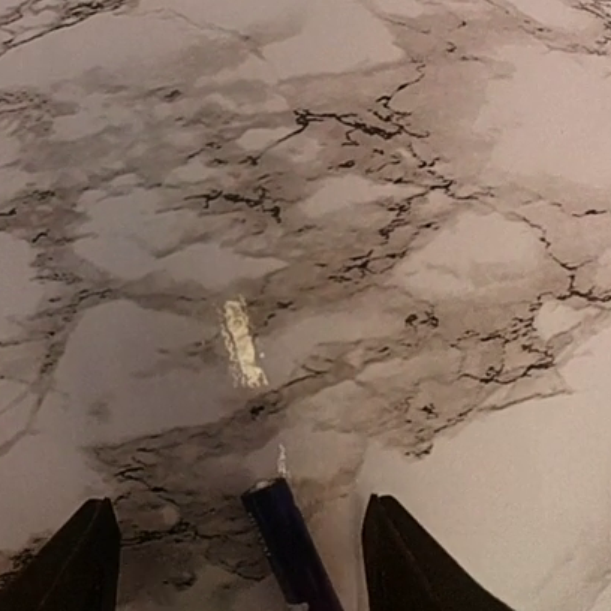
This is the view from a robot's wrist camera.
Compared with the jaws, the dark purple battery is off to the right.
